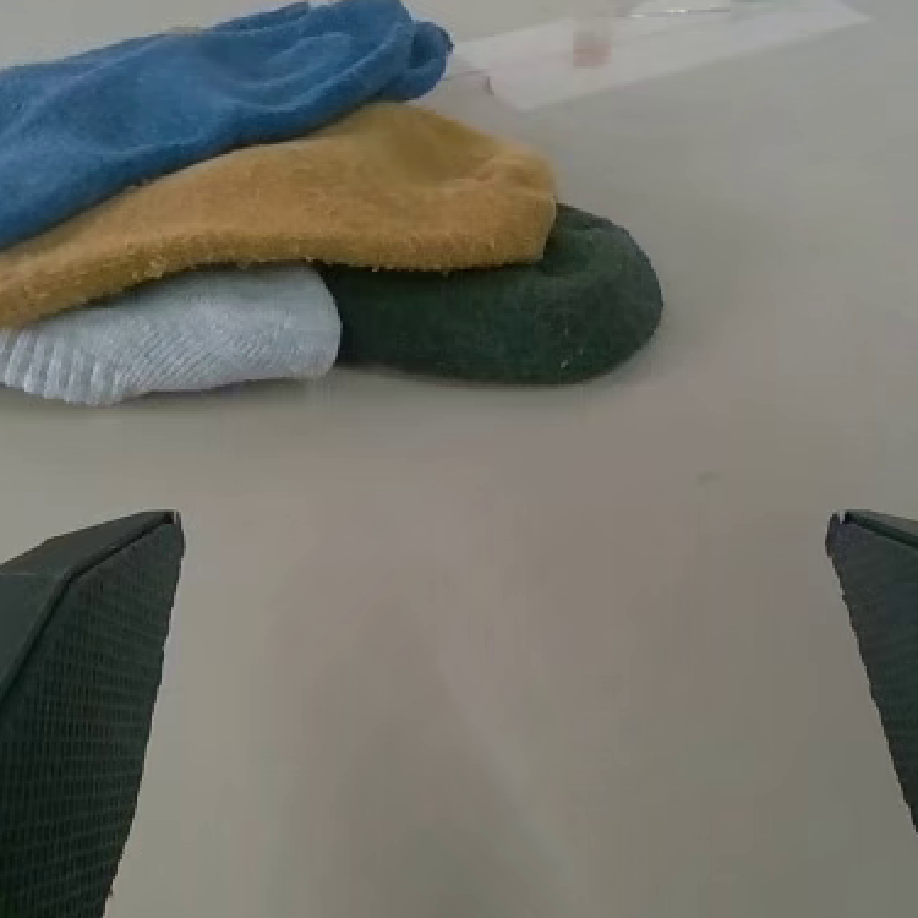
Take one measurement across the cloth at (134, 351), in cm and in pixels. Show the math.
Physical size ≈ 2.3 cm
Edges: (128, 294), (139, 391)
Size in the image = √((139 − 128)² + (391 − 294)²) = 98 px
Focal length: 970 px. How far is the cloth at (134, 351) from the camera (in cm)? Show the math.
Distance = focal length × physical size ÷ size in the image = 970 × 2.3 ÷ 98 = 22.8 cm
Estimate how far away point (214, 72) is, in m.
0.274
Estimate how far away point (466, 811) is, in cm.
15.0
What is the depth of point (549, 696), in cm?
16.5
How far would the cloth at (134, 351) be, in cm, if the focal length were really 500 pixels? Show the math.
Distance = focal length × physical size ÷ size in the image = 500 × 2.3 ÷ 98 = 11.7 cm
